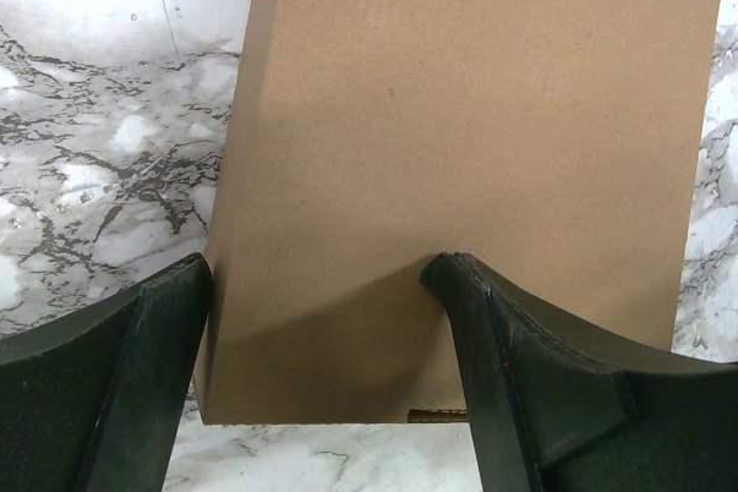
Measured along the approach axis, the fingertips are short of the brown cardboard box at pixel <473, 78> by 4cm.
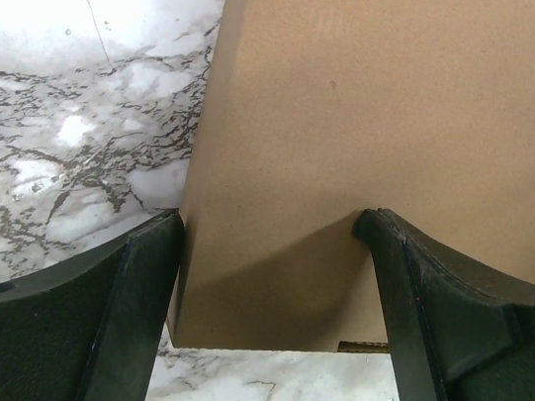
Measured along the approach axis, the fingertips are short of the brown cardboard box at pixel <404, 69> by 5cm.
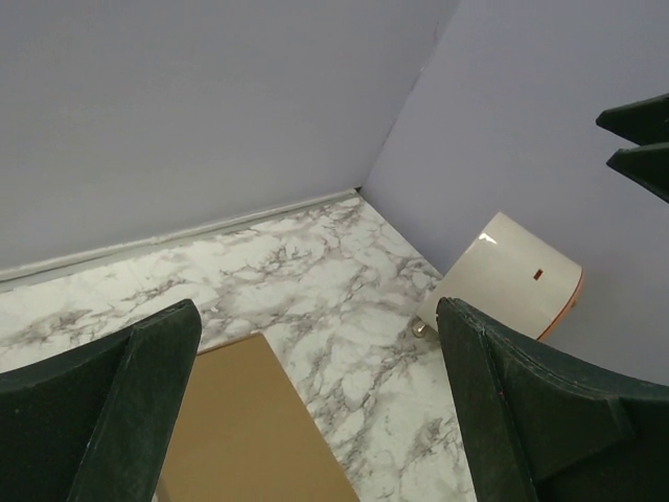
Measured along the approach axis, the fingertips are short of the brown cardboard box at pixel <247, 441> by 6cm.
